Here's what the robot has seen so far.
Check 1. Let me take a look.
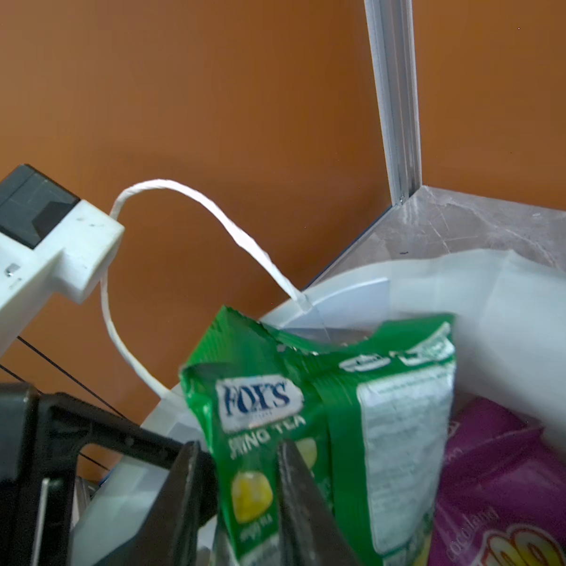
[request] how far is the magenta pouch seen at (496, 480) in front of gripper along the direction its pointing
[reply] ~0.047 m.
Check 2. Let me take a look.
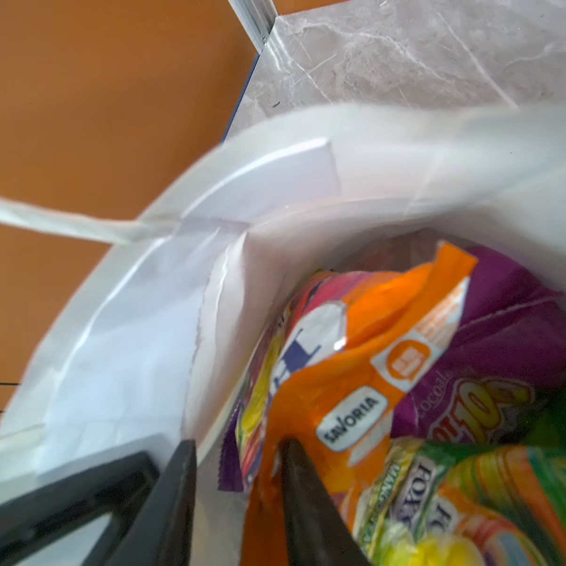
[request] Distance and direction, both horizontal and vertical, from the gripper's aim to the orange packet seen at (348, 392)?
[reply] 0.028 m to the right and 0.026 m up.
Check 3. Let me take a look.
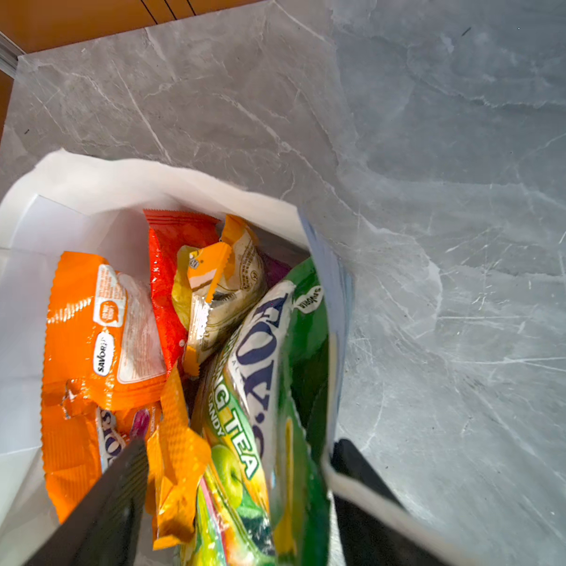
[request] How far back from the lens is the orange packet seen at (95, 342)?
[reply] ~0.162 m.
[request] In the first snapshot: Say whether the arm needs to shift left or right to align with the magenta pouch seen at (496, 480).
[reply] Right.
